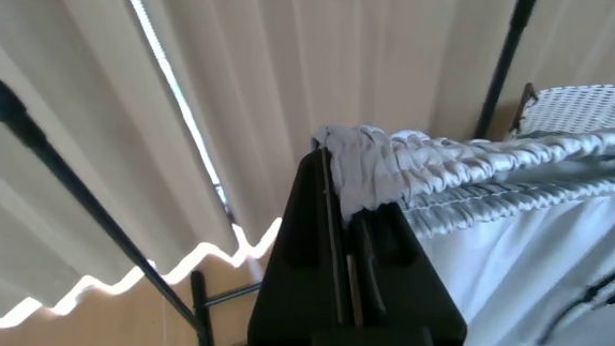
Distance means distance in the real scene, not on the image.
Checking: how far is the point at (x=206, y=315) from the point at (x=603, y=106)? The distance from the point at (x=206, y=315) to the point at (x=603, y=106) is 1.25m.
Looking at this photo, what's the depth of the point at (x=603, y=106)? The point at (x=603, y=106) is at a depth of 0.92m.
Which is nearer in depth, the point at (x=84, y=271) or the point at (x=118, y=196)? When the point at (x=84, y=271) and the point at (x=118, y=196) are compared by distance to the camera, the closer is the point at (x=118, y=196).
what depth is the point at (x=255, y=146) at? In this image, the depth of the point at (x=255, y=146) is roughly 0.92m.
